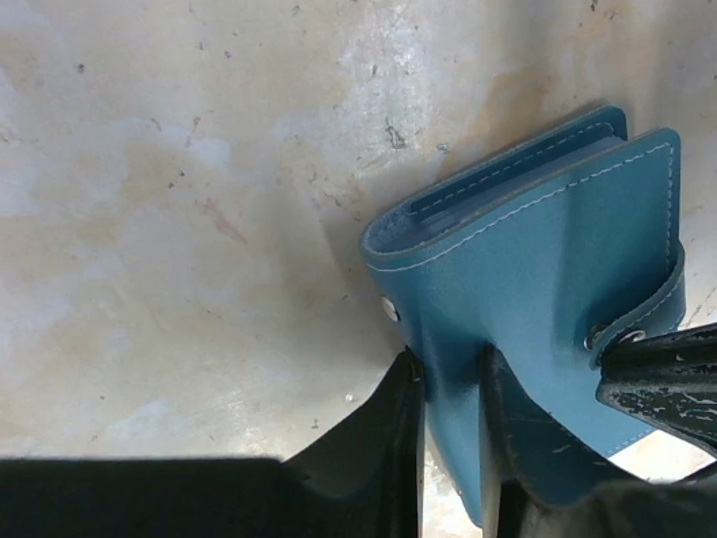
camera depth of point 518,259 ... 128 millimetres
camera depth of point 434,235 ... 123 millimetres
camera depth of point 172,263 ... 122 millimetres
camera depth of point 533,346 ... 143 millimetres
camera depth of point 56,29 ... 100 millimetres
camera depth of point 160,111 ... 109 millimetres
